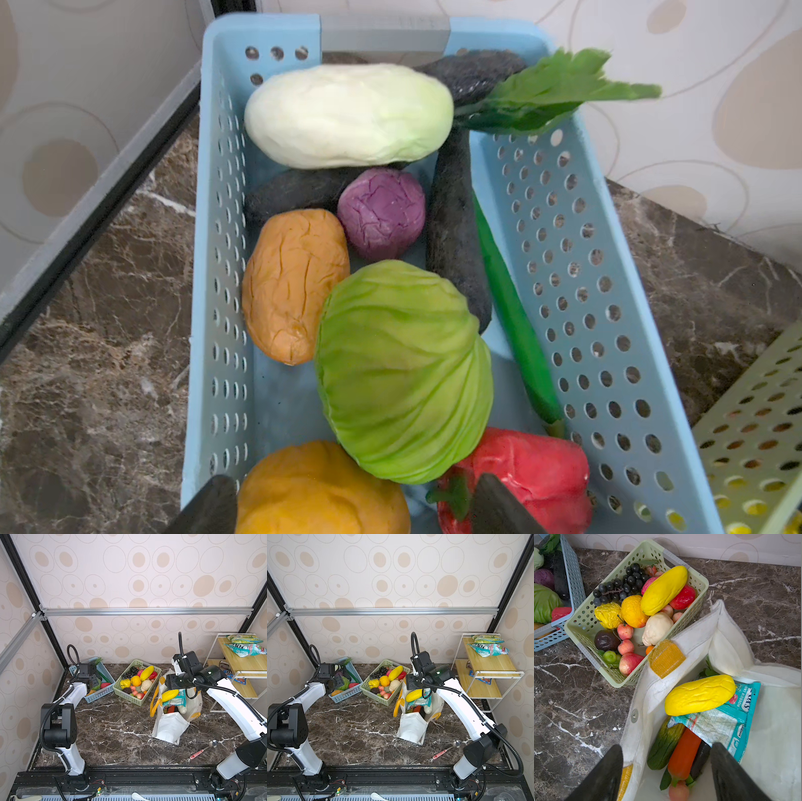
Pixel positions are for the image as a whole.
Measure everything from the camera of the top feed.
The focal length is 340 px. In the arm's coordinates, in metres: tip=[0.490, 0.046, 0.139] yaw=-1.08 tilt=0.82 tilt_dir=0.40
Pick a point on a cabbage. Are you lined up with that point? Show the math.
Cabbage: pixel (400, 372)
Spot straight below the gripper: (334, 474)
Offset right in the image ~ 0.023 m
Offset up in the image ~ 0.037 m
Image right, in the arm's axes = (cos(yaw), sin(yaw)) = (cos(-1.08), sin(-1.08)) = (0.471, -0.882)
Image up, in the arm's axes = (-sin(yaw), cos(yaw)) = (0.882, 0.471)
Move = offset right * image right + offset up * image up = 0.023 * (0.471, -0.882) + 0.037 * (0.882, 0.471) = (0.043, -0.003) m
Goal = tip + move = (0.490, 0.046) + (0.043, -0.003) = (0.533, 0.043) m
Length of the move = sqrt(0.043**2 + (-0.003)**2) = 0.043 m
Lined up (within 0.02 m)? 0.043 >= 0.02, so no
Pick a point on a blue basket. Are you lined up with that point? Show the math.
Blue basket: pixel (579, 262)
Spot straight below the gripper: (334, 474)
Offset right in the image ~ 0.136 m
Offset up in the image ~ 0.100 m
Image right, in the arm's axes = (cos(yaw), sin(yaw)) = (cos(-1.08), sin(-1.08)) = (0.471, -0.882)
Image up, in the arm's axes = (-sin(yaw), cos(yaw)) = (0.882, 0.471)
Move = offset right * image right + offset up * image up = 0.136 * (0.471, -0.882) + 0.100 * (0.882, 0.471) = (0.152, -0.073) m
Goal = tip + move = (0.490, 0.046) + (0.152, -0.073) = (0.642, -0.027) m
Length of the move = sqrt(0.152**2 + (-0.073)**2) = 0.169 m
Lined up (within 0.02 m)? 0.169 >= 0.02, so no
